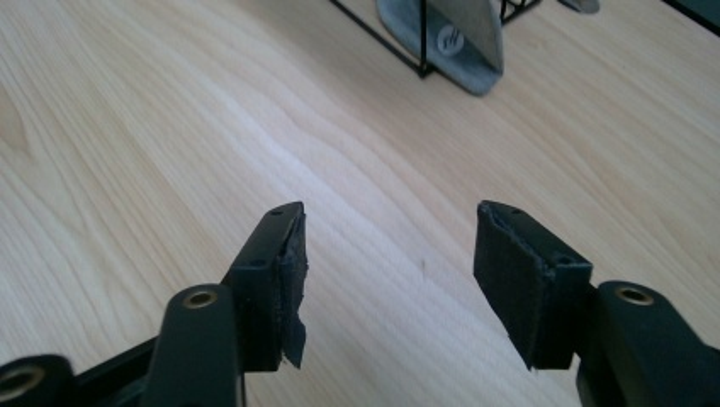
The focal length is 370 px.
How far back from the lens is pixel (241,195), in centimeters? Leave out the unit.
16.8
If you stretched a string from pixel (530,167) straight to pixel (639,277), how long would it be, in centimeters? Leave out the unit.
8.0
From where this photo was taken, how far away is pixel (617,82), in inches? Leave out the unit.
10.8
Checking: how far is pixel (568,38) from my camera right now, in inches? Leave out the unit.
11.3
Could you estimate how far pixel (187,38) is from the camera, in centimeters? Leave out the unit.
21.1
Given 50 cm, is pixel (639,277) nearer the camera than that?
yes
